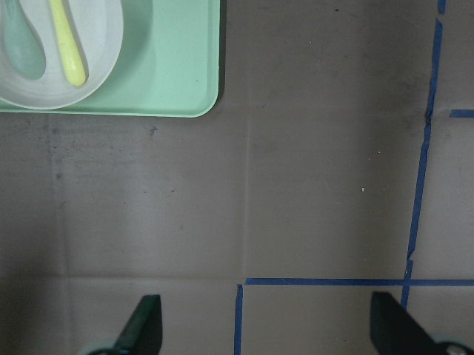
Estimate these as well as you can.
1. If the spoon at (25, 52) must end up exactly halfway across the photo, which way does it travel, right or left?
Right.
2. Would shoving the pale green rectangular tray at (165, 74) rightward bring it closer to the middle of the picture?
Yes.
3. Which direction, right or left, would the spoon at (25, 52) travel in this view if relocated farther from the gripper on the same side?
Left.
